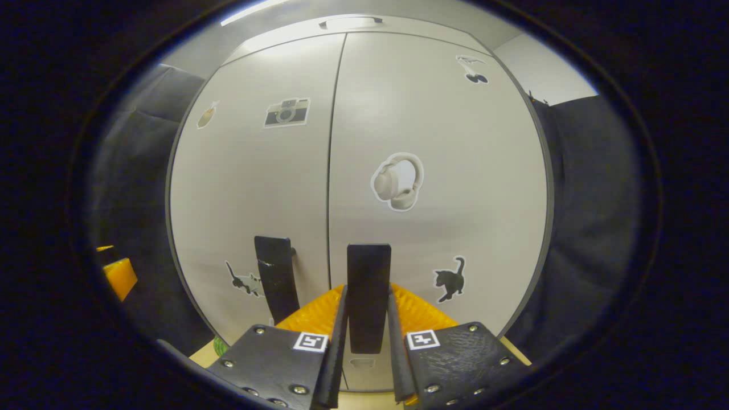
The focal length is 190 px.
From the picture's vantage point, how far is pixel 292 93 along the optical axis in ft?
0.479

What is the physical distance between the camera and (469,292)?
0.151 metres

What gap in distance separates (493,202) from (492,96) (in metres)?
0.155

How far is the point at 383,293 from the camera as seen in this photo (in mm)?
121

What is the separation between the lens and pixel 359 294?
12.1 cm

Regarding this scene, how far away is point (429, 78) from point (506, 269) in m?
0.256

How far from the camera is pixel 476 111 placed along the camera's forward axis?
0.478ft

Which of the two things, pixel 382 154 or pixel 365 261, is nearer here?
pixel 365 261

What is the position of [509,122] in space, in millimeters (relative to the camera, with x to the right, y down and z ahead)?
(171, -117, 145)

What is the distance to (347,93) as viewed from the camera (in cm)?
14.6

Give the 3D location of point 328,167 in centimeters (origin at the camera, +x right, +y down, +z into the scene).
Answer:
(-3.1, -4.0, 14.9)

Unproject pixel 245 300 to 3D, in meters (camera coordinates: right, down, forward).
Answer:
(-0.140, 0.120, 0.155)

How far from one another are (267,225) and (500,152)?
24.6 cm

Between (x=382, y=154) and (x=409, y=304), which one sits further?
(x=382, y=154)

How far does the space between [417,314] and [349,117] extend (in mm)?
181

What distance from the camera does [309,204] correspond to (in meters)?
0.150

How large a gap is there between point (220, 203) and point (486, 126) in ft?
0.977

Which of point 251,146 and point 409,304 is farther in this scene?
point 251,146

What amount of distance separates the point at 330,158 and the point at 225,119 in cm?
15.6

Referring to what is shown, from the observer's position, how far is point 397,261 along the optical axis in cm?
15.0

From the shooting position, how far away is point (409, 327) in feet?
0.252
